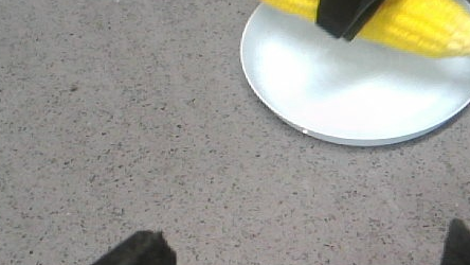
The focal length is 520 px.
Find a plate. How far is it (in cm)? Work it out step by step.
Pixel: (359, 92)
Edges: (242, 59), (459, 112)
Size in pixels = sqrt((459 - 242)**2 + (112 - 59)**2) = 223 px
True size ~ 15.8 cm
Distance from the camera = focal length * true size / size in pixels = 520 * 15.8 / 223 = 36.8 cm
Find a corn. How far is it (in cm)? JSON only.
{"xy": [417, 20], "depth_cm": 33.6}
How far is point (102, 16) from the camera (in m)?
0.45
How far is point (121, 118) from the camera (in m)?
0.38
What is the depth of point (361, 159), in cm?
34.7
